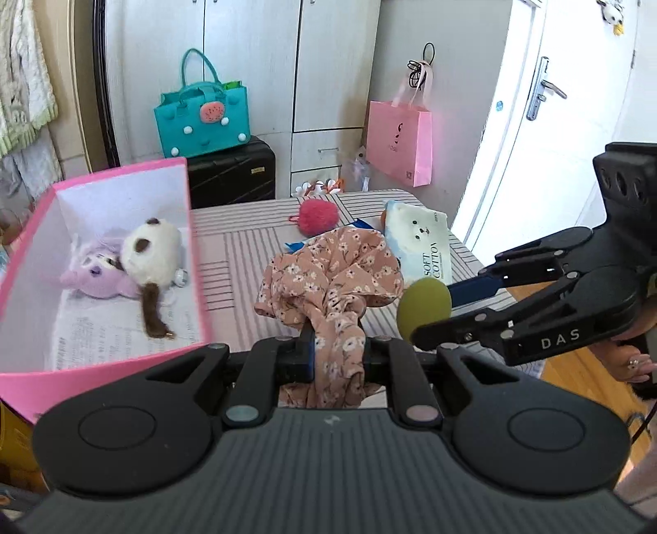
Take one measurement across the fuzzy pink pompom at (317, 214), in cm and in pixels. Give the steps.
True span ≈ 6.1 cm
Opposite edges: (297, 222), (337, 208)
Span in pixels = √((337 − 297)² + (222 − 208)²) = 42 px
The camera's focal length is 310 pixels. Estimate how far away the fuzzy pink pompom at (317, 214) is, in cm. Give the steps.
Distance from the camera = focal length × true span / span in pixels = 310 × 6.1 / 42 = 45.0 cm
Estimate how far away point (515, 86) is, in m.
0.668
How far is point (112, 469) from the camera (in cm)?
3.4
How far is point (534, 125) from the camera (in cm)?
77.2
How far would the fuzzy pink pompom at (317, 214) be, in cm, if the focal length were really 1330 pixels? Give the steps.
Distance from the camera = focal length × true span / span in pixels = 1330 × 6.1 / 42 = 193.2 cm
